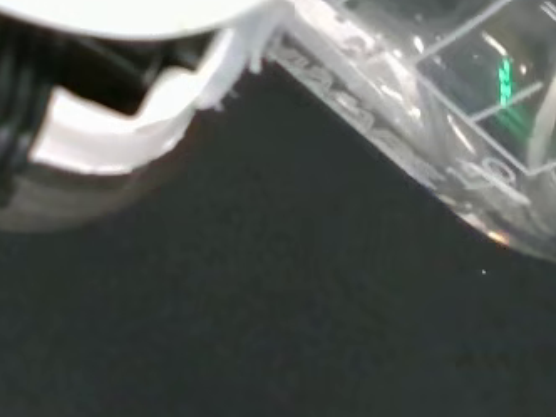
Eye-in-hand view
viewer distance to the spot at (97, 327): 0.241 m
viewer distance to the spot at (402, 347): 0.262 m
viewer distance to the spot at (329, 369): 0.256 m
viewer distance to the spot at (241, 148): 0.256 m
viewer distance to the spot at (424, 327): 0.264 m
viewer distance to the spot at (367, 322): 0.260 m
